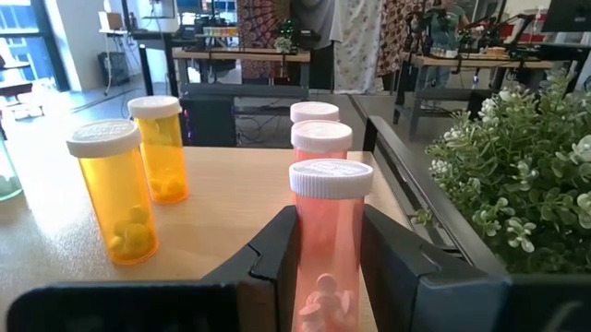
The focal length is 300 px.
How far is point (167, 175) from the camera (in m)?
0.185
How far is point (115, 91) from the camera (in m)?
4.598
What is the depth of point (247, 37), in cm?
328.7
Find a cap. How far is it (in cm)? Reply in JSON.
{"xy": [320, 136], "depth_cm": 11.5}
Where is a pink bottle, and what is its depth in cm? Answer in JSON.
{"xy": [329, 181], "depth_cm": 8.4}
